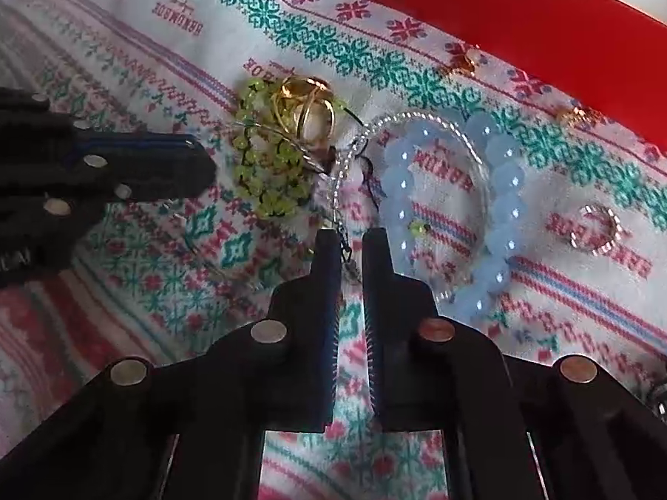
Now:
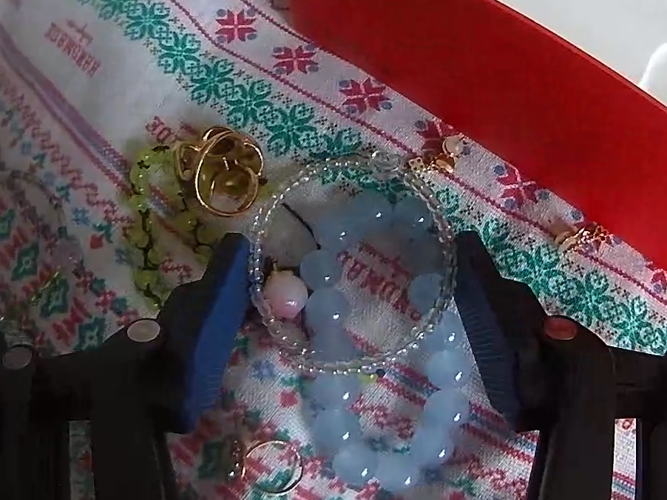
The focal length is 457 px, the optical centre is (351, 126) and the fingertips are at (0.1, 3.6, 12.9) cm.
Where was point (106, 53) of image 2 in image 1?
[207, 18]
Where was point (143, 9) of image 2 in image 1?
out of view
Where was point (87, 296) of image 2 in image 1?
[202, 191]
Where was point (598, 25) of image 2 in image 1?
out of view
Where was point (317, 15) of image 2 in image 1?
out of view
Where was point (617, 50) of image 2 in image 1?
out of view
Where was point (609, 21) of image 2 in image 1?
out of view
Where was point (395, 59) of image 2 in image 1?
[427, 1]
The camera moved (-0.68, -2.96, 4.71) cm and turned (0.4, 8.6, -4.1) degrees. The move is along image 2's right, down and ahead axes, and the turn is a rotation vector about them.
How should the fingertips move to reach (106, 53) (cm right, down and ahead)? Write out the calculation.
Same point in image 1: (207, 18)
Lens distortion: significant, but it mostly cancels in the depth
Without the rotation = (207, 18) rotated by (-0.4, -8.6, 4.1) degrees = (136, 2)
Parallax in y = 2 − 53 = -51 px
Pixels from centre = 2 − 126 = -124 px
Depth = (focal length × move down − pixels from centre × move ahead) ÷ parallax = (457 × (-2.96) − (-124) × 4.71) ÷ (-51) = (-1352.72 − (-584.04)) ÷ (-51) = -768.68 ÷ (-51) = 15.1 cm
Right of the camera ≈ -9.2 cm
Down from the camera ≈ -2.7 cm
Offset = (right, down, depth) − fingertips = (-9.2, -2.7, 15.1) − (0.1, 3.6, 12.9) = (-9.3, -6.3, 2.2) cm
Between the fingers? no
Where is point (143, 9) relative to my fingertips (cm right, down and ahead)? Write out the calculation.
Same point in image 1: out of view, so can't triangulate
Depth by eye ≈ 15.0 cm
Right of the camera ≈ -7.6 cm
Down from the camera ≈ -4.3 cm
Offset = (right, down, depth) − fingertips = (-7.6, -4.3, 15.0) − (0.1, 3.6, 12.9) = (-7.7, -7.9, 2.1) cm
Between the fingers? no
